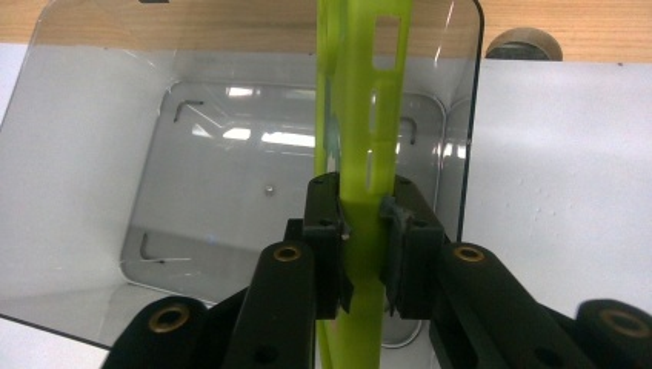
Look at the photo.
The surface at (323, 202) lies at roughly 9.0 cm from the camera.
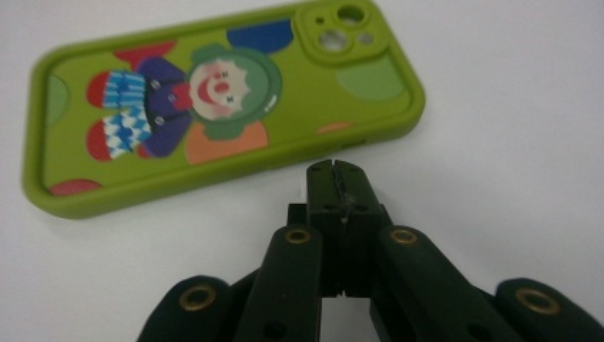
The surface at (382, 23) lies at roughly 15.9 cm from the camera.
